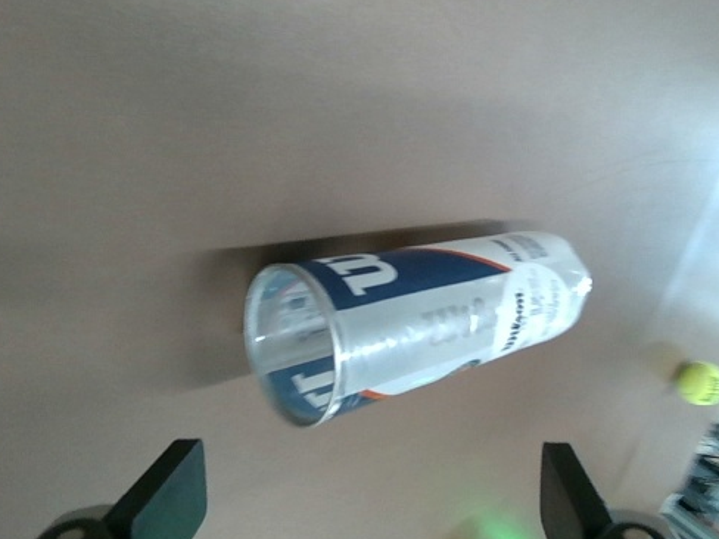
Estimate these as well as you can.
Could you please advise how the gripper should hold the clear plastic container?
Grip it gently around the middle of its sides, so that the thin plastic isn't crushed.

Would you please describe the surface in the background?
A plain, smooth, greyish-beige surface.

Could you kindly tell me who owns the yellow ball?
Sorry, the photo doesn't show that.

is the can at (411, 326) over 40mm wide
Yes.

